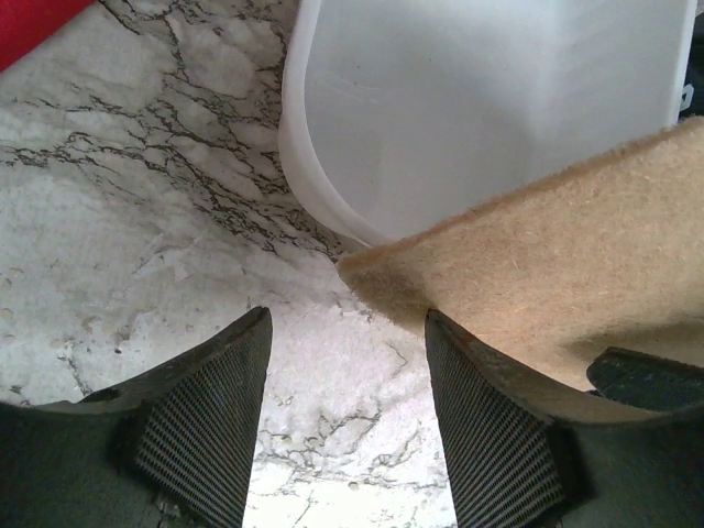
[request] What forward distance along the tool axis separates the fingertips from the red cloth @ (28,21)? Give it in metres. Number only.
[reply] 0.063
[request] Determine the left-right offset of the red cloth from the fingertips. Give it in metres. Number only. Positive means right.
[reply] -0.096
